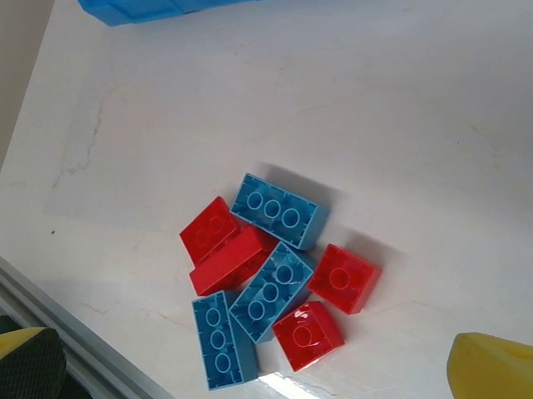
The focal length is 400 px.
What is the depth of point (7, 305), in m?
0.49
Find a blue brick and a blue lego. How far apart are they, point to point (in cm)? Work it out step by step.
Blue brick: pixel (283, 213), depth ~ 26.8 cm
Blue lego: pixel (276, 291), depth ~ 26.8 cm
Offset in the image plane ~ 5.3 cm
Depth offset = 26.8 - 26.8 = 0.0 cm
Distance = sqrt(offset in the image plane**2 + depth offset**2) = sqrt(5.3**2 + 0.0**2) = 5.3 cm
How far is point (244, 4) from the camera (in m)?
0.35
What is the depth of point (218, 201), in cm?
29.5
